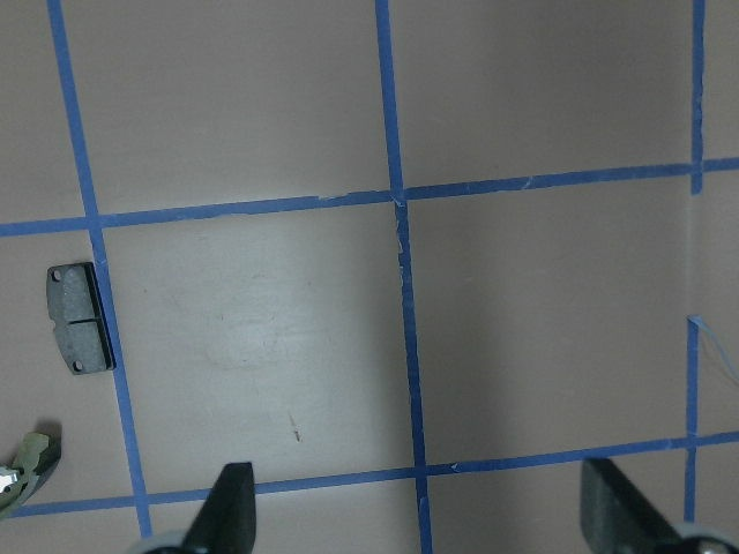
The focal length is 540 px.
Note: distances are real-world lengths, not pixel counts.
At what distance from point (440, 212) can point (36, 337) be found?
0.341 metres

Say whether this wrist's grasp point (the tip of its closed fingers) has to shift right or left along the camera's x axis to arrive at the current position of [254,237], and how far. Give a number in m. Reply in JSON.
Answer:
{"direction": "left", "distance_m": 0.106}

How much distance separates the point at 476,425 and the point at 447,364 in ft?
0.202

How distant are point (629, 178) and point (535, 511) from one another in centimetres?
30.0

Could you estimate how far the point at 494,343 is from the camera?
0.450 metres

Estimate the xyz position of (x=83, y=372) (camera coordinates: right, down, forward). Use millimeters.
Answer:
(-232, 75, 430)

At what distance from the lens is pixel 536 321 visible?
0.448 metres

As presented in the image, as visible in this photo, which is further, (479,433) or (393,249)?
(479,433)

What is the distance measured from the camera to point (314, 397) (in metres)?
0.451

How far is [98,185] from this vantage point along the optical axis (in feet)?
1.357

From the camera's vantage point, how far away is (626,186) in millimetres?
432

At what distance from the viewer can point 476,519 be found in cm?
47.7

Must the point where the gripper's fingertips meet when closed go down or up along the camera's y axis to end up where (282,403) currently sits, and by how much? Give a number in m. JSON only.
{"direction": "down", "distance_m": 0.047}

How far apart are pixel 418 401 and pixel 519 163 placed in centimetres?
21.3

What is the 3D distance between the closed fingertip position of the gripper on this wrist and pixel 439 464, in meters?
0.327

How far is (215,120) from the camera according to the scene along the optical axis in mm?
409

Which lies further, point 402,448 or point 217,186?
point 402,448

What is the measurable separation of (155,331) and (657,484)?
457mm

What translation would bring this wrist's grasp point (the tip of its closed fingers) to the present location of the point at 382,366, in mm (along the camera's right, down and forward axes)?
(-4, 16, 289)

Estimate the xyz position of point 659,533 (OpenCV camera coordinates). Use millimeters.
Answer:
(59, 52, 110)

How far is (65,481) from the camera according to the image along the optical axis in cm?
45.3

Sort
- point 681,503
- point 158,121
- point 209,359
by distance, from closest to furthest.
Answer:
1. point 158,121
2. point 209,359
3. point 681,503

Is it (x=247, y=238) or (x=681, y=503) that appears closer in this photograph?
(x=247, y=238)

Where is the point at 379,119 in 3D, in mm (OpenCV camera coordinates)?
(5, -124, 415)

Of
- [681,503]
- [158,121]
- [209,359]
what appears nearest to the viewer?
[158,121]

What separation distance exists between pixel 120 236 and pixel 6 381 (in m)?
0.156

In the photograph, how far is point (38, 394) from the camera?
43.9 cm
